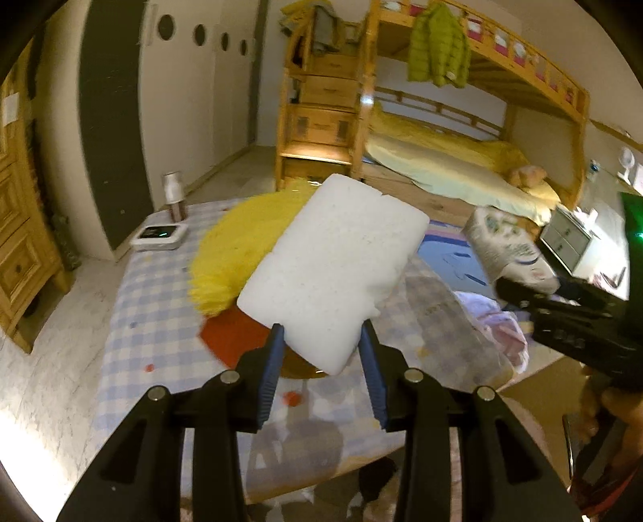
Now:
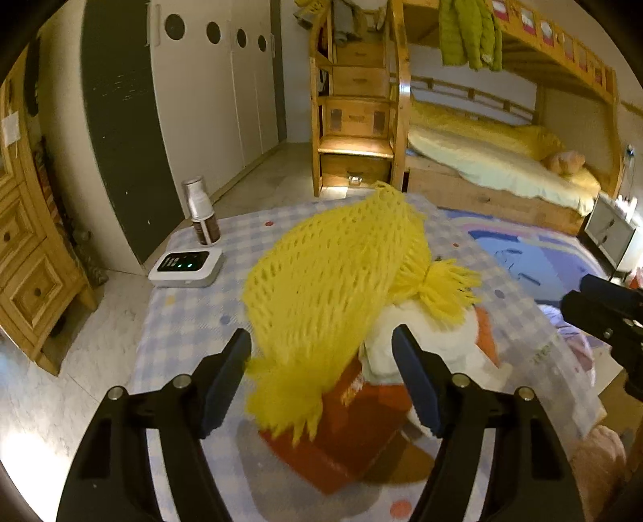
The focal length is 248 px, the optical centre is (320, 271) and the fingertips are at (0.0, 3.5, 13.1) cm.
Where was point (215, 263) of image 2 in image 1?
[181, 233]
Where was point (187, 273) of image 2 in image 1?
[161, 239]
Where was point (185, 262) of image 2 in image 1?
[160, 232]
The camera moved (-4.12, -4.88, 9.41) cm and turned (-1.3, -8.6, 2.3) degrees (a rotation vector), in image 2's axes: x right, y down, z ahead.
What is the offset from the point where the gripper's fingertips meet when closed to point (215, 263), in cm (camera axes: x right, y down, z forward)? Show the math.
Match in image 1: (181, 233)
Lens distortion: too large to triangulate
Estimated depth ≈ 26.3 cm
Right of the camera ≈ -11.9 cm
Down from the camera ≈ -1.0 cm
Offset = (right, down, depth) - fingertips = (-11.9, -1.0, 26.3) - (0.0, 3.5, 13.1) = (-11.9, -4.5, 13.2) cm
Would the fingertips close on that exact spot? no
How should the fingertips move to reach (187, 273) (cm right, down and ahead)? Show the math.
Match in image 1: (161, 239)
Lens distortion: too large to triangulate
Estimated depth ≈ 25.2 cm
Right of the camera ≈ -15.0 cm
Down from the camera ≈ 0.2 cm
Offset = (right, down, depth) - fingertips = (-15.0, 0.2, 25.2) - (0.0, 3.5, 13.1) = (-15.0, -3.3, 12.1) cm
Would the fingertips close on that exact spot? no
